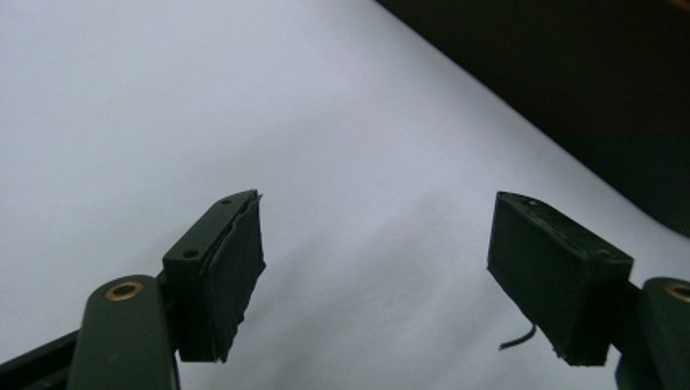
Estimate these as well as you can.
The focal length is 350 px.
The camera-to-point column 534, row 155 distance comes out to 15.1 cm.
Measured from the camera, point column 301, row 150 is 14.7 cm away.
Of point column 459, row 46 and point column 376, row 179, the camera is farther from point column 459, row 46.
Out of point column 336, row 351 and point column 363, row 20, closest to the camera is point column 336, row 351.
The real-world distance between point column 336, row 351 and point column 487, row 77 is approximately 13.5 cm.
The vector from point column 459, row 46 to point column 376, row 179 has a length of 8.1 cm.
